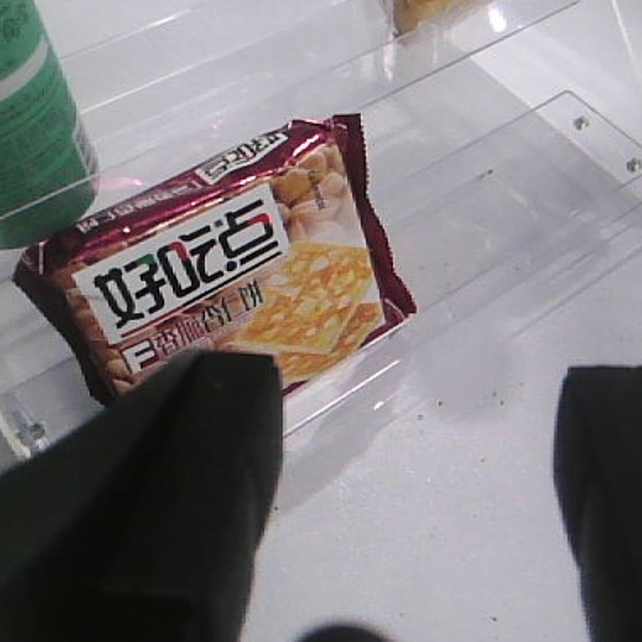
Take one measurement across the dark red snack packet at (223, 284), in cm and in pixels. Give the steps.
Actual span: about 13.6 cm
Endpoints: (76, 355), (374, 213)
Span in the image = sqrt((374 - 76)^2 + (355 - 213)^2) = 330 px
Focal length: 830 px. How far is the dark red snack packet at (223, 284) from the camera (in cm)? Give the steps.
Depth = focal length * actual span / span in the image = 830 * 13.6 / 330 = 34.2 cm
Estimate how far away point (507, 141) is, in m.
0.528
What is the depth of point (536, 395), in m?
0.410
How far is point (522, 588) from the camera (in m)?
0.351
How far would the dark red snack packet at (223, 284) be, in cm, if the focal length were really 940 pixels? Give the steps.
Depth = focal length * actual span / span in the image = 940 * 13.6 / 330 = 38.7 cm
